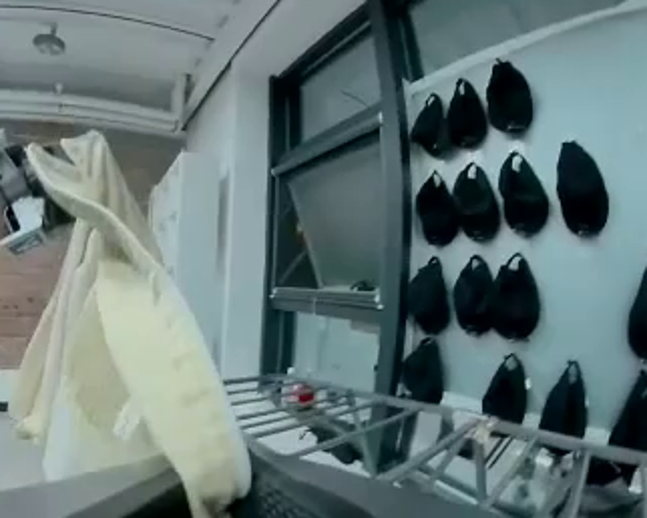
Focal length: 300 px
the spot at <111, 87> z distance from camera - 2.13 m
the spot at <332, 179> z distance from camera - 1.77 m
the spot at <252, 243> z distance from camera - 1.85 m
the spot at <197, 67> z distance from camera - 2.16 m
